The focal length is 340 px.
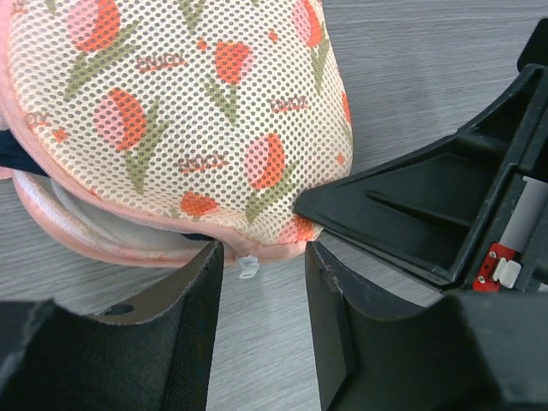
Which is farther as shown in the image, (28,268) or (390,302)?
(28,268)

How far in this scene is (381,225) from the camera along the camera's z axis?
6.05 inches

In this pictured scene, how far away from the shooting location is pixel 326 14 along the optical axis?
267 mm

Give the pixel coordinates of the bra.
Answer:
(13, 154)

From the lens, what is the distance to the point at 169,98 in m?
0.154

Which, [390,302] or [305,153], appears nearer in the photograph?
[390,302]

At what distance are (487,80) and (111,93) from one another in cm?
33.7

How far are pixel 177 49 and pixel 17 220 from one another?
0.128m

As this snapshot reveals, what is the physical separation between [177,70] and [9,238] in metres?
0.129

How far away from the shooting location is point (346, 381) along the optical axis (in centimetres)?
7.2

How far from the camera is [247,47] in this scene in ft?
0.547

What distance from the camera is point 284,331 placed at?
22.6 cm

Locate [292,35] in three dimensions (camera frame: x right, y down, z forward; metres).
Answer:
(0.009, -0.091, 0.177)

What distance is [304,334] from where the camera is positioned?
23.1 centimetres

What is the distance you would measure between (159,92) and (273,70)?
57 mm

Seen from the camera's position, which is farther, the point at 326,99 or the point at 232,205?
the point at 326,99

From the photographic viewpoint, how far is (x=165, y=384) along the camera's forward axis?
64mm

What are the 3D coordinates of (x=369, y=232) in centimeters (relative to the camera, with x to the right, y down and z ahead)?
(4.4, 1.2, 15.5)
